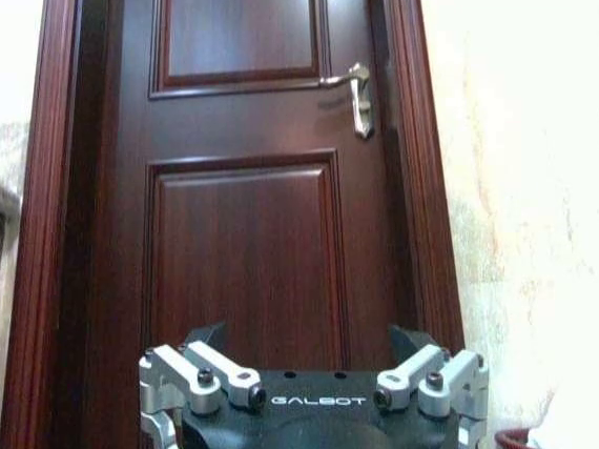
**How much farther off is the spot at pixel column 207, row 32 than the spot at pixel column 476, row 88? [cm]**
by 11.7 cm

**How much distance separates the camera from the spot at pixel column 399, row 239? [cm]**
It's about 72.7 cm away.

**Need depth of the spot at pixel column 355, row 187 from the camera. [cm]**
The depth is 78.9 cm.

**Estimate the camera's range to the spot at pixel column 427, row 282. [cm]**
About 64.8 cm from the camera.

**Depth reading at the spot at pixel column 163, row 3? [cm]**
Close to 86.1 cm.

